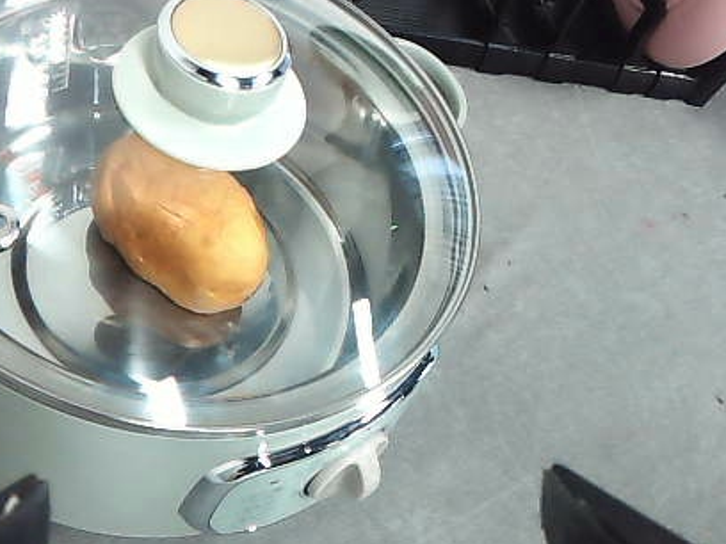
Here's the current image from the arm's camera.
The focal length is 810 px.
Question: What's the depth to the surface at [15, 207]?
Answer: Estimated at 0.367 metres.

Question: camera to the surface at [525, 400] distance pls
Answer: It's about 0.479 metres away.

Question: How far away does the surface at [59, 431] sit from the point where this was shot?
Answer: Somewhere near 0.255 metres.

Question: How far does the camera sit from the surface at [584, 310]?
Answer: 0.534 metres.

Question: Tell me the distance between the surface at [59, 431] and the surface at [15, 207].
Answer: The distance is about 0.152 metres.

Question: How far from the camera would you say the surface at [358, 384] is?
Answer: Looks like 0.291 metres.

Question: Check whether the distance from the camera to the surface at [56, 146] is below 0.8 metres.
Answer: yes

